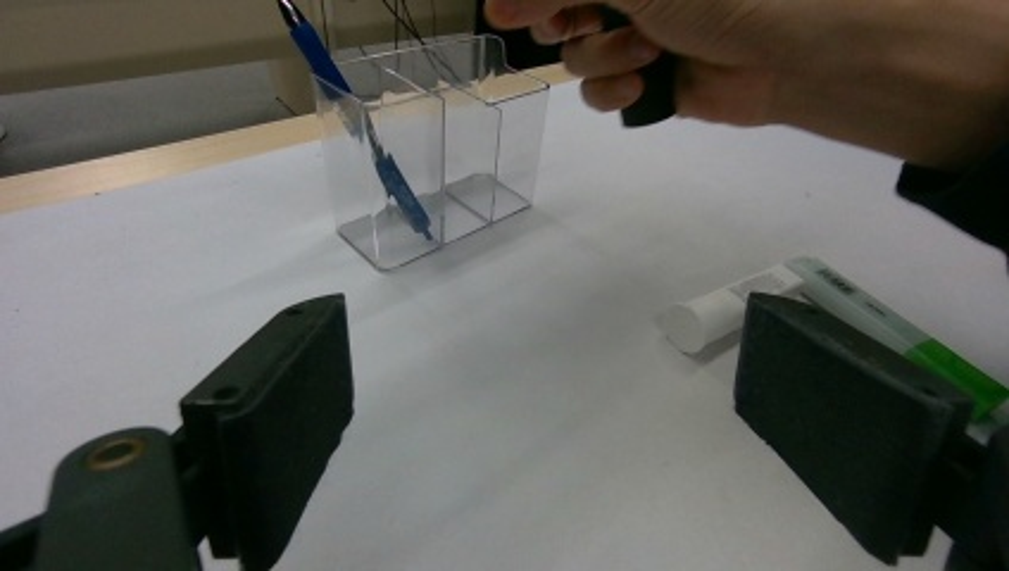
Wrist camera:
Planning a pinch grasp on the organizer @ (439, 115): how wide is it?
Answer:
Something like 13.2 cm.
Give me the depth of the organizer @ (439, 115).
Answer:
I'd estimate 26.3 cm.
